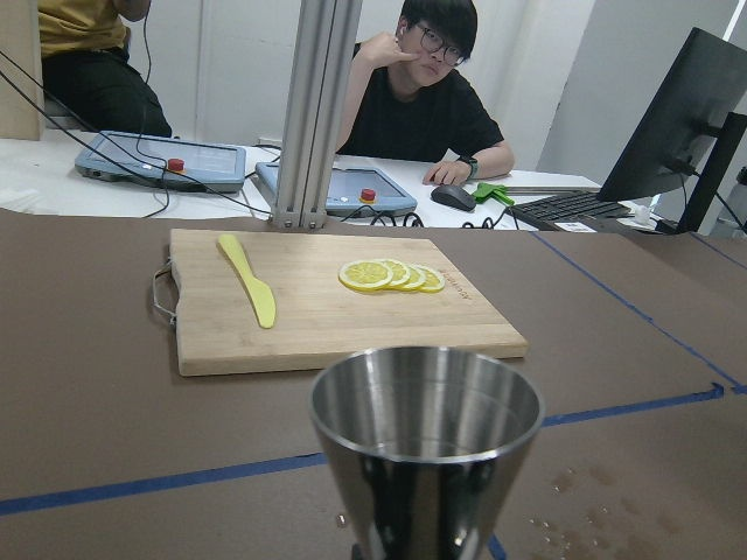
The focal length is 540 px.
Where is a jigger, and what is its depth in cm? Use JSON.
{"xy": [426, 428], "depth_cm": 14.6}
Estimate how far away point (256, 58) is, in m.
2.392
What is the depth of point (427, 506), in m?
0.105
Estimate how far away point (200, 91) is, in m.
2.360
